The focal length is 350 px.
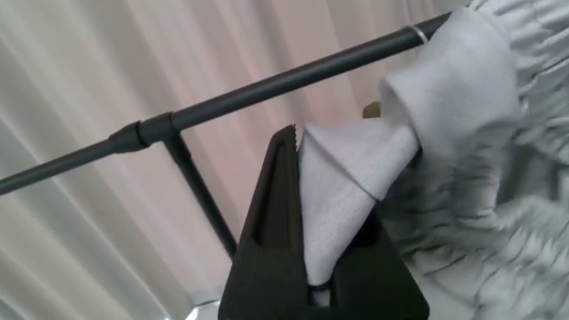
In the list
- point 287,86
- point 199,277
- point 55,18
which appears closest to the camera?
point 287,86

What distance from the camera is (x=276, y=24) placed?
98.9cm

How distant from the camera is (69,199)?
4.011 ft

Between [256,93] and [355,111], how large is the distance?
79.4 cm

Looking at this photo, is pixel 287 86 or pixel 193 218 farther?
pixel 193 218

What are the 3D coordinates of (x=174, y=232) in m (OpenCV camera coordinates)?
(-0.445, 0.294, 1.391)

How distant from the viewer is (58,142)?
113.0cm

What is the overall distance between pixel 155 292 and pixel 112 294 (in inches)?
7.02

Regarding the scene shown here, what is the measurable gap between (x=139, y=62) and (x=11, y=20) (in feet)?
1.209

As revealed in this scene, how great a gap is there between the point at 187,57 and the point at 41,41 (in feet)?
1.398

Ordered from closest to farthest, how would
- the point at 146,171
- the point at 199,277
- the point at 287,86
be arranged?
the point at 287,86 < the point at 146,171 < the point at 199,277

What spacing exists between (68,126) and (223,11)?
648mm

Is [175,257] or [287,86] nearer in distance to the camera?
[287,86]

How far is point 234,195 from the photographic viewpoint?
4.444 ft

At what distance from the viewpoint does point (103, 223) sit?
1296 mm

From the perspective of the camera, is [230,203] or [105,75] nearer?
[105,75]

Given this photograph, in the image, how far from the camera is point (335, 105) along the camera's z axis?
3.834 ft

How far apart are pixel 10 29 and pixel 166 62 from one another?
45.3 centimetres

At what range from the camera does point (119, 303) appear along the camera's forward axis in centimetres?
148.4

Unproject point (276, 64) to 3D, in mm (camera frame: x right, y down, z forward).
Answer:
(-25, -288, 1044)

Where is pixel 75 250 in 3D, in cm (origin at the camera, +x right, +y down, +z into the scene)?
(-81.3, 35.4, 131.4)

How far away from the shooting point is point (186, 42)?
100.1cm

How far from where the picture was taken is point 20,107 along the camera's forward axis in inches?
41.49
